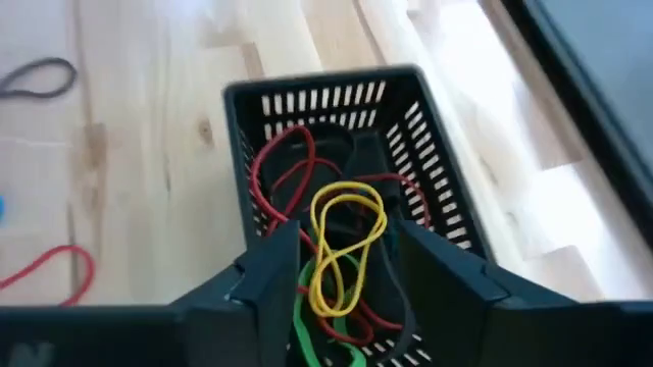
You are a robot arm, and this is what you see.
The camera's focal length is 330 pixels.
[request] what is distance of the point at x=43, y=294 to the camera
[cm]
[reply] Around 17.4 cm.
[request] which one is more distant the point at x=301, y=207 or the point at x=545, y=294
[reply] The point at x=301, y=207.
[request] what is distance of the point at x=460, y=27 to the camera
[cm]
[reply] Around 28.5 cm.
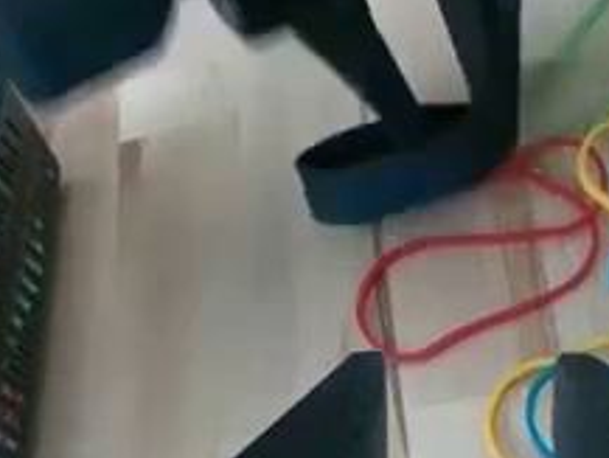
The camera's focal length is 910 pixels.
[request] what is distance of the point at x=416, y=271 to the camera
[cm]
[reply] Around 25.5 cm.
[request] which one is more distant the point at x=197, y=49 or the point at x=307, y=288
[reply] The point at x=197, y=49.
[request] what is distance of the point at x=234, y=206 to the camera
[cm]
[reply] Around 28.8 cm.
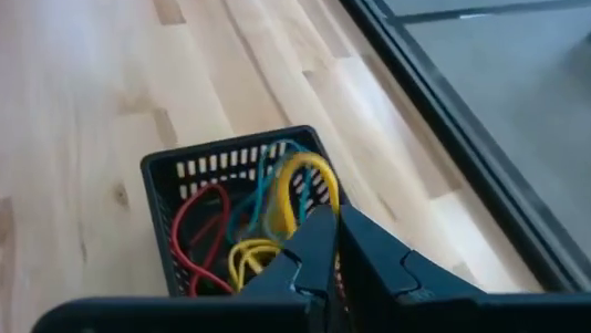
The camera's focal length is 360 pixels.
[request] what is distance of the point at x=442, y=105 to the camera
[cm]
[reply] Around 34.8 cm.
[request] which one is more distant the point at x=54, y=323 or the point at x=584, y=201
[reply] The point at x=584, y=201.
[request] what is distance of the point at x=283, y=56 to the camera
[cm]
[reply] Around 35.6 cm.
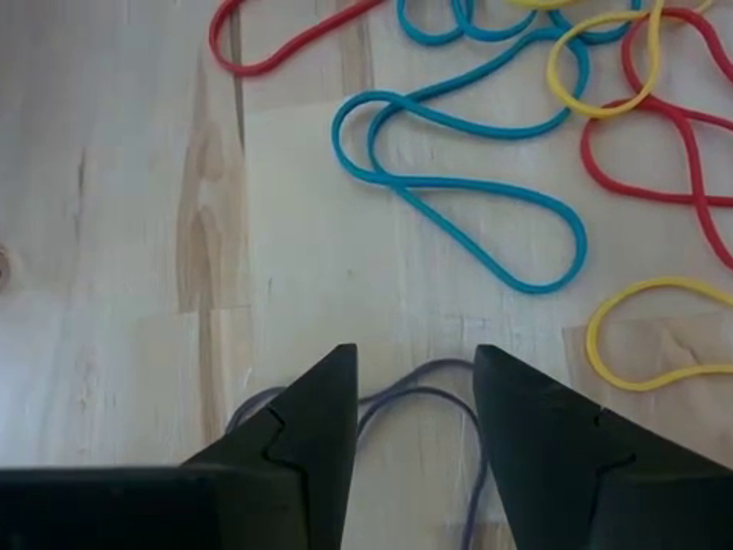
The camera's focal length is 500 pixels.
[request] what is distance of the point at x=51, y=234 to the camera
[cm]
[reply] Around 16.0 cm.
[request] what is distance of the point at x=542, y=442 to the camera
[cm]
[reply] Around 7.2 cm.
